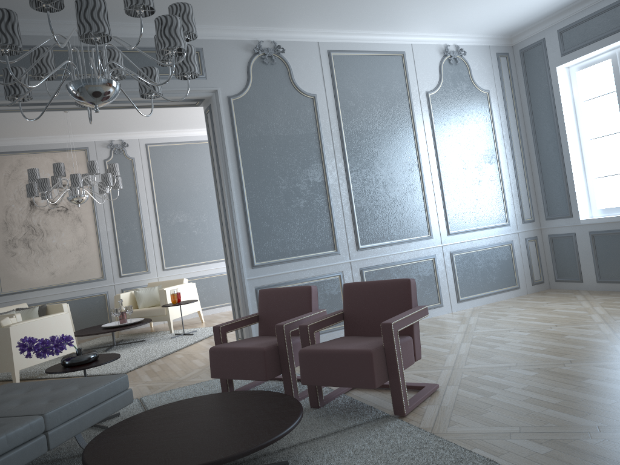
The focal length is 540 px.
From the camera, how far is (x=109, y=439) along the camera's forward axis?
2173 millimetres

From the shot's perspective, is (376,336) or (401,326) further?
(376,336)

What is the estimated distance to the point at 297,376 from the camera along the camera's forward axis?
355cm

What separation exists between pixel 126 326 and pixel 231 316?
1729mm

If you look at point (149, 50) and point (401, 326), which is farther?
point (149, 50)

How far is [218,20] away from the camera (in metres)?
4.28

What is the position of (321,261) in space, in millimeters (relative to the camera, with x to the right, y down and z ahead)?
(103, 333, 4686)

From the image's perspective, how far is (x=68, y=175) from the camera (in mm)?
7259

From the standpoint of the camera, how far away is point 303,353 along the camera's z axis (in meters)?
2.77

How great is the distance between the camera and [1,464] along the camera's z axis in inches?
78.1

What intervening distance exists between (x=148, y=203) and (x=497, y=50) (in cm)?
498

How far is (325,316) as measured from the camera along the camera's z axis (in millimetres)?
3077

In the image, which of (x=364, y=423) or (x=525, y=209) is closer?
(x=364, y=423)

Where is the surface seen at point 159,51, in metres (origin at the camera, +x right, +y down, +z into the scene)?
(-0.64, -0.73, 2.28)

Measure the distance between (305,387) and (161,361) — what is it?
2.07m

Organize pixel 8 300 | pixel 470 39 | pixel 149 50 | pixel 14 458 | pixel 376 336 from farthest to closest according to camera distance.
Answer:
pixel 8 300
pixel 470 39
pixel 149 50
pixel 376 336
pixel 14 458

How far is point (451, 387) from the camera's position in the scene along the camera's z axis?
2963mm

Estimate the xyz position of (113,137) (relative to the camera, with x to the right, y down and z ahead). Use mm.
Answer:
(-2754, -1197, 7525)

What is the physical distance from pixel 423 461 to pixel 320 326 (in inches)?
41.5

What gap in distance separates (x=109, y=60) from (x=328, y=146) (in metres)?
2.34

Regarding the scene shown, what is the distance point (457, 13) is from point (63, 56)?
132 inches

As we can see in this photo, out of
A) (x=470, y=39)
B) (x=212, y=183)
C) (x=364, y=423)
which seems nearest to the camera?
(x=364, y=423)

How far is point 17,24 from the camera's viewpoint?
2017mm
